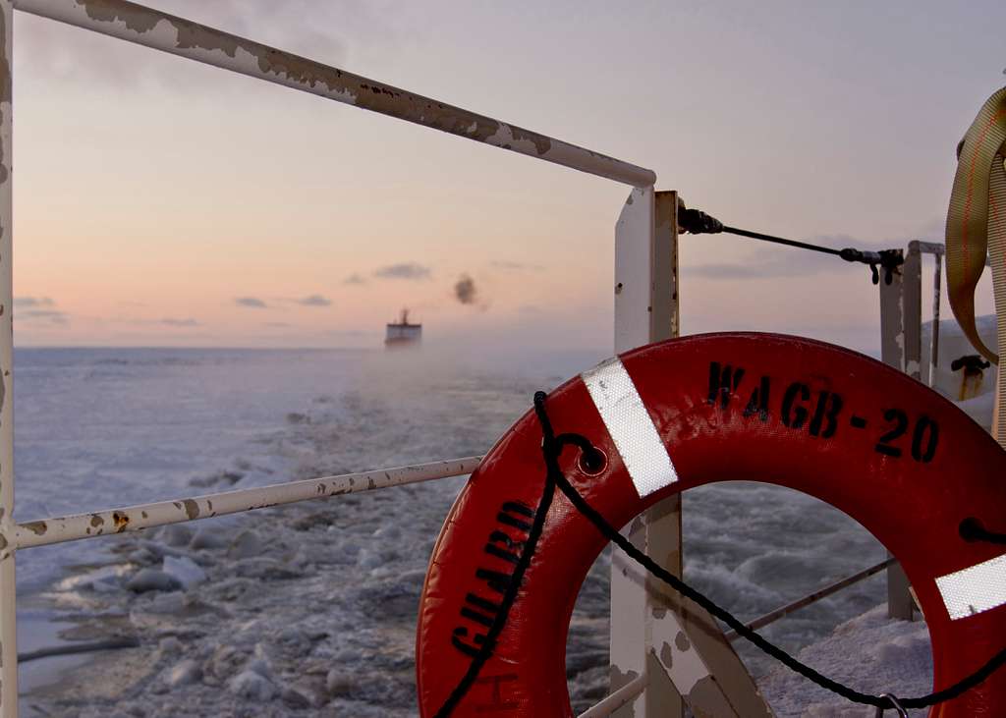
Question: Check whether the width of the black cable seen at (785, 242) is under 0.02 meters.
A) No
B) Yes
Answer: B

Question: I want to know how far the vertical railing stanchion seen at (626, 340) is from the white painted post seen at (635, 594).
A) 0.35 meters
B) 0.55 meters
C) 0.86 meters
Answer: A

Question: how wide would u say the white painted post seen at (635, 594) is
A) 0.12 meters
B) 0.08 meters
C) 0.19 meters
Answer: B

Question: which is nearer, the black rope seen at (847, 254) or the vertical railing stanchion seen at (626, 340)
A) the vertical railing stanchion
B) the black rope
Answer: A

